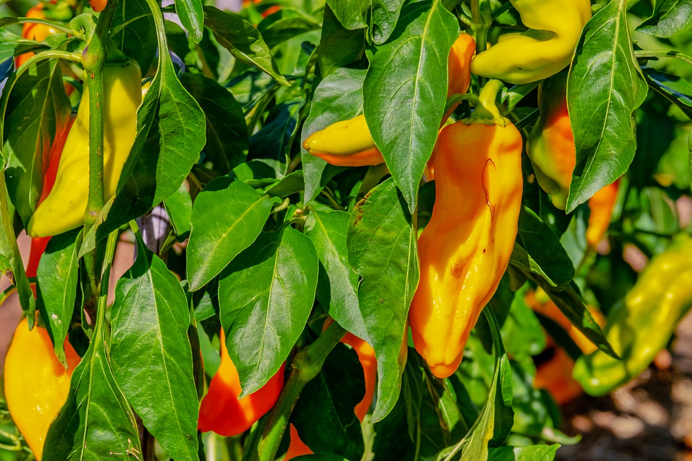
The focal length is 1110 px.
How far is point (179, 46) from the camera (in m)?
0.644
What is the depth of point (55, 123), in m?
0.577
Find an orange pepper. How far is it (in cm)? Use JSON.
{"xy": [227, 399], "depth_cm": 59.4}
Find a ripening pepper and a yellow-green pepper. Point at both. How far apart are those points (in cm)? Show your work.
Ripening pepper: pixel (467, 229), depth ≈ 50.7 cm
Yellow-green pepper: pixel (78, 149), depth ≈ 55.3 cm
Gap in the image plane ≈ 19.4 cm
Depth gap = 55.3 - 50.7 = 4.6 cm
Straight-line distance = sqrt(gap in the image plane^2 + depth gap^2) = sqrt(19.4^2 + 4.6^2) = 19.9 cm
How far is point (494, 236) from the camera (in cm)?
50.9
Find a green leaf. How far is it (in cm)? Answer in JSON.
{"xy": [384, 281], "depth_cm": 48.4}
